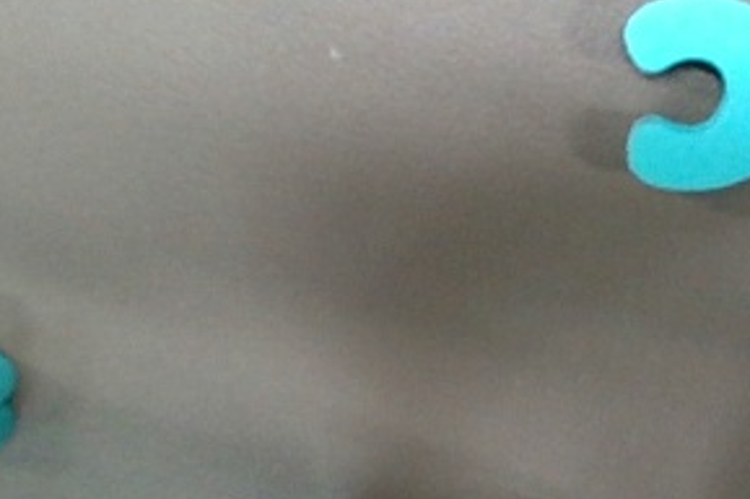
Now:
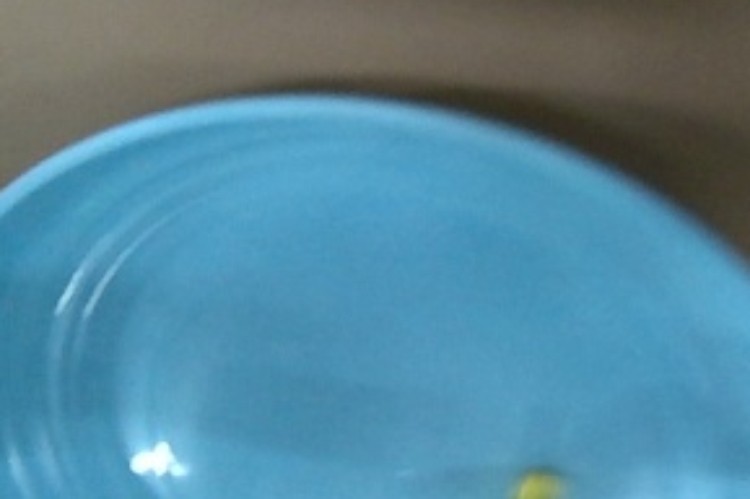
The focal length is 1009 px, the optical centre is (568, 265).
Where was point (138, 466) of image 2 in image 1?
out of view
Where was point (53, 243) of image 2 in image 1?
out of view
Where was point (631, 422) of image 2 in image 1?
out of view
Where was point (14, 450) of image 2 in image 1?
out of view
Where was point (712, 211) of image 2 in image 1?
out of view
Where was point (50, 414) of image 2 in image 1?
out of view
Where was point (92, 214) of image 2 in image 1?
out of view
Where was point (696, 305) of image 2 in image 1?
out of view
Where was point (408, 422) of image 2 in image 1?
out of view
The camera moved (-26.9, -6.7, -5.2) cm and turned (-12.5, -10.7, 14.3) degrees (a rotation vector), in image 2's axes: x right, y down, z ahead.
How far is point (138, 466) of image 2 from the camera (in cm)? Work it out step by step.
Same point in image 1: out of view, so can't triangulate
Depth by eye: about 22.7 cm
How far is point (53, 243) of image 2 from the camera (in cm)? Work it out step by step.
Same point in image 1: out of view, so can't triangulate
Depth by eye: about 18.9 cm
